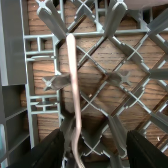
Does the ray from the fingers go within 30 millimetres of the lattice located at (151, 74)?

no

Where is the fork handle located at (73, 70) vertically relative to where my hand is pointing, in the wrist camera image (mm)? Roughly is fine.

up 18 millimetres

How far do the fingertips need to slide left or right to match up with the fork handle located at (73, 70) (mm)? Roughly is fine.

left 23 millimetres

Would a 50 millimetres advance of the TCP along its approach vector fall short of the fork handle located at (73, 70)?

yes

